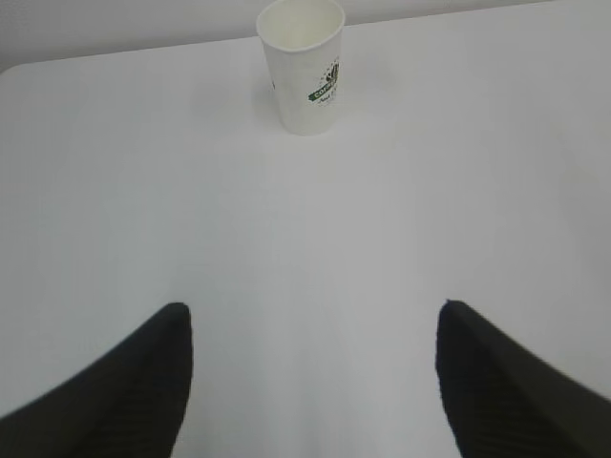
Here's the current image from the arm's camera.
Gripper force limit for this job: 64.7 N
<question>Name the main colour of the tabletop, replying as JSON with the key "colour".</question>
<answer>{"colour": "white"}</answer>
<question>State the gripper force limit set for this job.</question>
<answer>64.7 N</answer>
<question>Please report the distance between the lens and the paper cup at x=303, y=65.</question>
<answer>Maybe 420 mm.</answer>
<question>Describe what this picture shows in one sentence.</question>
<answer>A white cup with a small dark green mark stands near the far edge of a plain pale table, with two dark gripper fingers at the bottom of the view.</answer>
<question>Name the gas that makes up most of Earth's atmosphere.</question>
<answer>Nitrogen</answer>
